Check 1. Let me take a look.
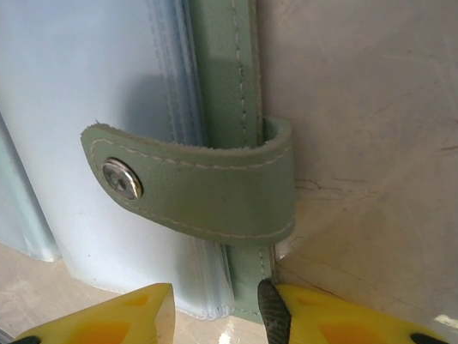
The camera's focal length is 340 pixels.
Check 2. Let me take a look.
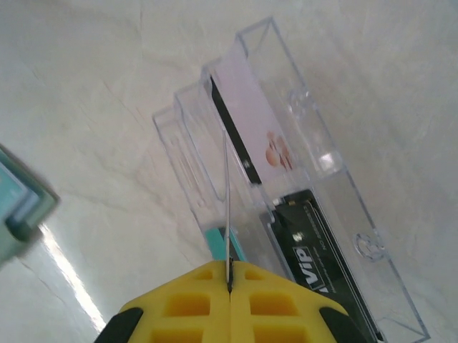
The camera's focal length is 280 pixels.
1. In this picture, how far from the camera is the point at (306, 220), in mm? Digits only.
163
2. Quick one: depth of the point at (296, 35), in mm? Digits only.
268
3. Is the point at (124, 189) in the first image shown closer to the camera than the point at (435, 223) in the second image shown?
Yes
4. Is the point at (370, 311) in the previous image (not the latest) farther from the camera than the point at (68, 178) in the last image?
No
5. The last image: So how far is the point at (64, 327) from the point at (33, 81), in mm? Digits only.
226
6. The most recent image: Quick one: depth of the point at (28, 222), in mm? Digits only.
245
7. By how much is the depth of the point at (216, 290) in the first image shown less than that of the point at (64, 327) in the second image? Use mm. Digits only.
152
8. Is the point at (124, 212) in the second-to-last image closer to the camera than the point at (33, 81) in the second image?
Yes
